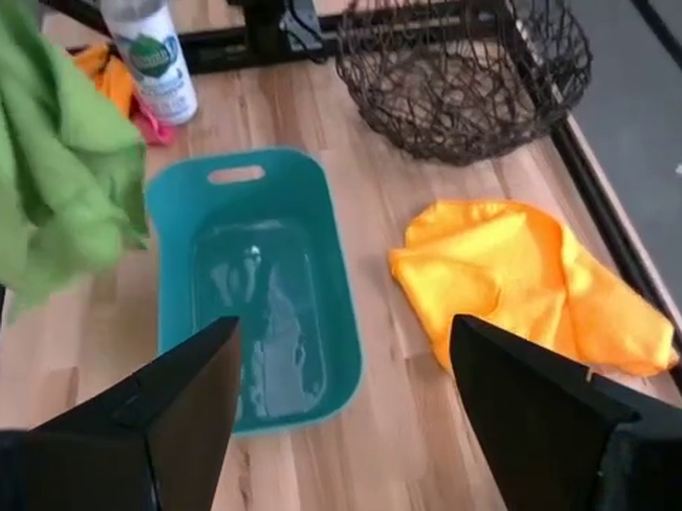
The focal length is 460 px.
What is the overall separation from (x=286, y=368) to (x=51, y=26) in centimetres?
69.9

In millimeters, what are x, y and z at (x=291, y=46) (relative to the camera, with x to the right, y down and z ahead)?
(-76, -319, 696)

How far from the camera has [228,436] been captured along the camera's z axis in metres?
0.09

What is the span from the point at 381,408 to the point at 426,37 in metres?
0.57

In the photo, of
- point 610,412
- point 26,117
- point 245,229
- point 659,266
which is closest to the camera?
point 610,412

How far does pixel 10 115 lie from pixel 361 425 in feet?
1.33

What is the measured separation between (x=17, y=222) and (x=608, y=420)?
0.37 meters

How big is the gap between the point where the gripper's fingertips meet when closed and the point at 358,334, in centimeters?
29.1

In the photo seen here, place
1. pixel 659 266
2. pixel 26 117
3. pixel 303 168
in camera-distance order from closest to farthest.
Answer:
pixel 26 117 → pixel 303 168 → pixel 659 266

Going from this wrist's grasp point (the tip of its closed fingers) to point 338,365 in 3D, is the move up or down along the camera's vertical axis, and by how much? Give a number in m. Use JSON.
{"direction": "down", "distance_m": 0.096}

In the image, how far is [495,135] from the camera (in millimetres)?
571

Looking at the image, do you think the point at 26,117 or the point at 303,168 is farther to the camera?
the point at 303,168

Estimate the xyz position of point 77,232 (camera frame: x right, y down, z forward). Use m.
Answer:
(-0.204, -0.018, 0.342)

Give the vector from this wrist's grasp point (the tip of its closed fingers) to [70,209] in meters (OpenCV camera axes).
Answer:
(-0.208, -0.054, 0.224)

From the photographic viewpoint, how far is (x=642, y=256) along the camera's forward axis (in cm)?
57.0

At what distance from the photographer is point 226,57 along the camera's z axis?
692 mm

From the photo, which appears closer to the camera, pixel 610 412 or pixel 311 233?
pixel 610 412

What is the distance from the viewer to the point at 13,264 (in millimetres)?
332

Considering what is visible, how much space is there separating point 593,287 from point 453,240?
159mm

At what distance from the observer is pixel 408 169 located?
0.63 meters

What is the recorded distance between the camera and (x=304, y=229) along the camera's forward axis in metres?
0.57

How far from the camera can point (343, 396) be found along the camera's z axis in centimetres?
40.1

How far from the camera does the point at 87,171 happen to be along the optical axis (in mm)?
341

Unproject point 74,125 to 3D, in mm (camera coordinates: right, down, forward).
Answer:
(-187, -91, 310)

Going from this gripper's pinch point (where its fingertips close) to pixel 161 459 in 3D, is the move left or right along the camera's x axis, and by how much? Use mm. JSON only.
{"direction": "left", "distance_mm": 27}

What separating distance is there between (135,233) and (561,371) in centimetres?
39.7
